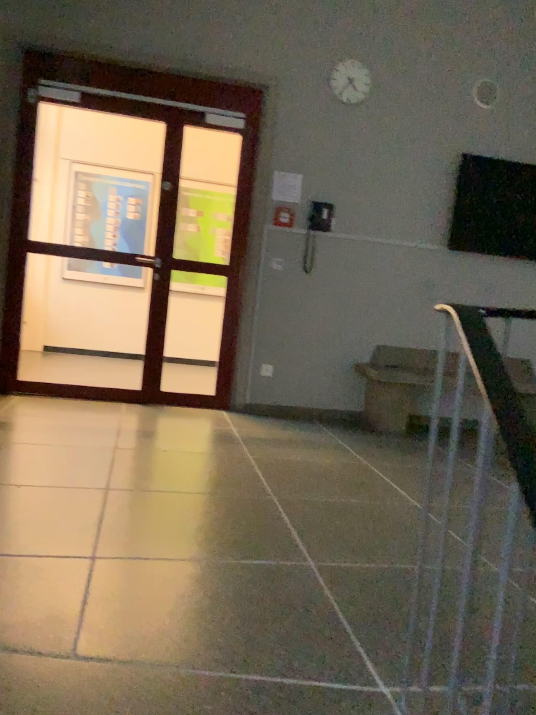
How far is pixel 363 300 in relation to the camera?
4.89 metres

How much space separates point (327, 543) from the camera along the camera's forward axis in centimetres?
232

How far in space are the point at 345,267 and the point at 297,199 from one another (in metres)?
0.63

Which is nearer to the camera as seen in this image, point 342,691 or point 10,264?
point 342,691

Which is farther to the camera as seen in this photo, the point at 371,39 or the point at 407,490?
the point at 371,39

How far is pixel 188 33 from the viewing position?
4.41 meters

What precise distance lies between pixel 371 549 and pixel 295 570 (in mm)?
368

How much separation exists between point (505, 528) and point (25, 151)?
4.16 metres

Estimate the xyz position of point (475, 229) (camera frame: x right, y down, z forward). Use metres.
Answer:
(1.62, -1.00, 4.88)

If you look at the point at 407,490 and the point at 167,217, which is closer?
the point at 407,490

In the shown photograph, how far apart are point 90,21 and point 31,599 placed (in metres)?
3.99

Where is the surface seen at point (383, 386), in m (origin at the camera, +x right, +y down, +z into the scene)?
(0.84, 0.21, 4.59)

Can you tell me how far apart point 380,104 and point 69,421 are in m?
3.22

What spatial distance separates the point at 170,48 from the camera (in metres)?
4.43

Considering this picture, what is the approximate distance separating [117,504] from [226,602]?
2.68 feet

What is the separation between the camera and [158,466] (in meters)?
3.07

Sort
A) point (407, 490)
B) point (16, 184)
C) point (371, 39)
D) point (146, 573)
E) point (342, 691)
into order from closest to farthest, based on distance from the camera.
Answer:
1. point (342, 691)
2. point (146, 573)
3. point (407, 490)
4. point (16, 184)
5. point (371, 39)

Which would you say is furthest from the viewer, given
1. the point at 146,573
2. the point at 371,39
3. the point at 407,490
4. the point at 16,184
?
the point at 371,39

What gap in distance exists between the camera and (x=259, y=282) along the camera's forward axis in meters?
4.73

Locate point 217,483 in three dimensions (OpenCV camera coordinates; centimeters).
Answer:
(-23, 58, 290)

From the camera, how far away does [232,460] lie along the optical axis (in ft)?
11.0

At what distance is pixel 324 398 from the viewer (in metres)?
4.91

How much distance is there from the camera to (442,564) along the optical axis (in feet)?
4.95
